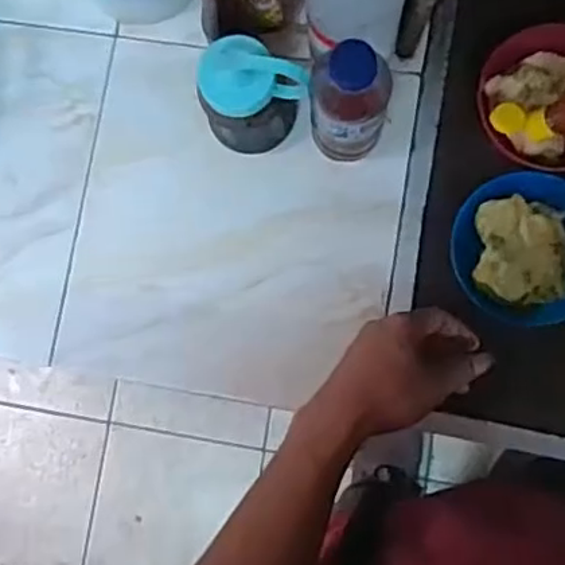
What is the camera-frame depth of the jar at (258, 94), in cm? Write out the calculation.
Opposite edges: (251, 36), (251, 154)
Real size across the view ≈ 9.4 cm
Apparent size = 154 - 36 = 118 px
Focal length ≈ 750 px
Distance = focal length × real size / apparent size = 750 × 9.4 / 118 = 59.7 cm
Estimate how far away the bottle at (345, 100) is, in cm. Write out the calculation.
Opposite edges: (350, 38), (350, 161)
Real size across the view ≈ 9.3 cm
Apparent size = 161 - 38 = 123 px
Distance = focal length × real size / apparent size = 750 × 9.3 / 123 = 56.7 cm
